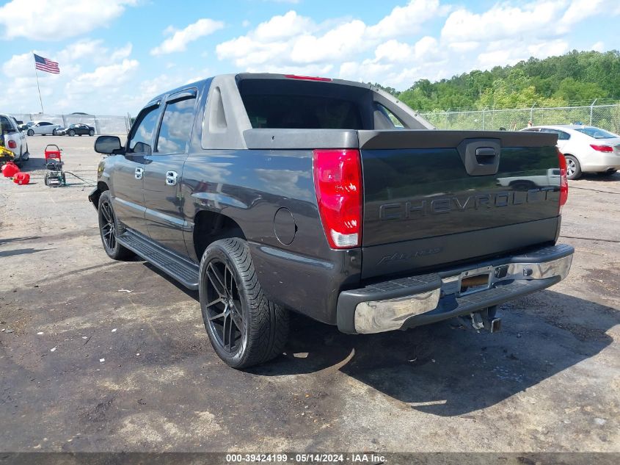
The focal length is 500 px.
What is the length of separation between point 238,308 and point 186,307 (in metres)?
1.42

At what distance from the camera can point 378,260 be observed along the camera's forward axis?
8.23ft

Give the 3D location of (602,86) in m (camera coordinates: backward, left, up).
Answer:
(-65.25, -38.33, 19.16)

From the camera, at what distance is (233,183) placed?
9.96 ft

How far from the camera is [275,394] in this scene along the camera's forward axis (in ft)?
9.87

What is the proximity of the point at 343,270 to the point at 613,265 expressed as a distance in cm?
453

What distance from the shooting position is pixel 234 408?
2.87 meters

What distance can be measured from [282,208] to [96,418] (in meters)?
1.58

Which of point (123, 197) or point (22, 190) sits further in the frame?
point (22, 190)

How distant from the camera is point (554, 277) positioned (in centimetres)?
314

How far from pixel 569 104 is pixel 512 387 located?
56732 mm

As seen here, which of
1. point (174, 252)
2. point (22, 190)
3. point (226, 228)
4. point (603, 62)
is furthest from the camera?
point (603, 62)

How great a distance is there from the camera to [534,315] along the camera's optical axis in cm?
421

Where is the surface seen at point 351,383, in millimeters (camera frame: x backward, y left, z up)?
(-3131, -263, -952)

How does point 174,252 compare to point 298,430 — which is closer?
point 298,430

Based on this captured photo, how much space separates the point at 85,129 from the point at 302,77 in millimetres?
48363

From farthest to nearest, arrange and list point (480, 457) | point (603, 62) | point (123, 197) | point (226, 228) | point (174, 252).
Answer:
point (603, 62), point (123, 197), point (174, 252), point (226, 228), point (480, 457)

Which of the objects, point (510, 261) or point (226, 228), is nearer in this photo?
point (510, 261)

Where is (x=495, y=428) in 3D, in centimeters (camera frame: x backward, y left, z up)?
(-264, -99, -104)

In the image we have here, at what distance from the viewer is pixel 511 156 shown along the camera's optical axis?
9.77 ft

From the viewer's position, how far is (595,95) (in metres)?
57.8

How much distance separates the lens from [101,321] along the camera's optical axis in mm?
4203

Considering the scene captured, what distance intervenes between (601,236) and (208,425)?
6.41 meters
